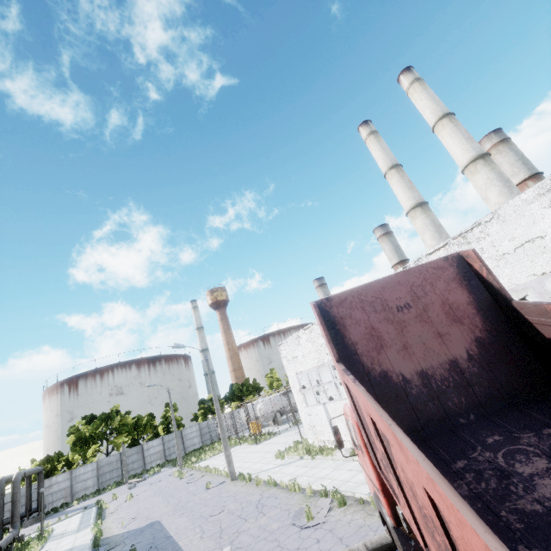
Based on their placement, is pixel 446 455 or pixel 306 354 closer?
pixel 446 455

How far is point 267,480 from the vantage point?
15.6 meters

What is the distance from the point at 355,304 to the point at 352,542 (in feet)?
25.8

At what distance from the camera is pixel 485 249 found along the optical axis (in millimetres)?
10711

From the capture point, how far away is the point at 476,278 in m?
5.04

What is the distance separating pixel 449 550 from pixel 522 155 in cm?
8466

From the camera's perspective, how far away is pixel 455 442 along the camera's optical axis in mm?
3828

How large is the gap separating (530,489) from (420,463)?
6.89 ft

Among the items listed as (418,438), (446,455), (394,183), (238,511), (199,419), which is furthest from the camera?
(199,419)

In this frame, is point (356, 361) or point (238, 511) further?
point (238, 511)

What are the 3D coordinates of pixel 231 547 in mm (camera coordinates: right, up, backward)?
(-1506, -9257, -9359)

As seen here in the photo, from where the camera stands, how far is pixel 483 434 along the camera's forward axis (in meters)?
3.79

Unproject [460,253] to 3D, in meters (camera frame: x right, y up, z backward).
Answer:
(3.53, 0.42, -5.27)

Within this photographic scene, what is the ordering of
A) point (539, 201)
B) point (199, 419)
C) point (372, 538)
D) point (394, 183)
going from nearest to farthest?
point (372, 538) → point (539, 201) → point (394, 183) → point (199, 419)

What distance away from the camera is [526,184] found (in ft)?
196

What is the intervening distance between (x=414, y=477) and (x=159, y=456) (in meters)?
51.3

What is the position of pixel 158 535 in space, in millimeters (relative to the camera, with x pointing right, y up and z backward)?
(-5875, -13116, -13875)

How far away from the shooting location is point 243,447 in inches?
1254

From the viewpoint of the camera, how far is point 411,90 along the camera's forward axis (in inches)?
1252

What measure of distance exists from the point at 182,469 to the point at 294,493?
2369 cm

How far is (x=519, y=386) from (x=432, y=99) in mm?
35957

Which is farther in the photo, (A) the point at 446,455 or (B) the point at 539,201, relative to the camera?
(B) the point at 539,201

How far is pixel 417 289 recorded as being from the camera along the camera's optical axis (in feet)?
16.7
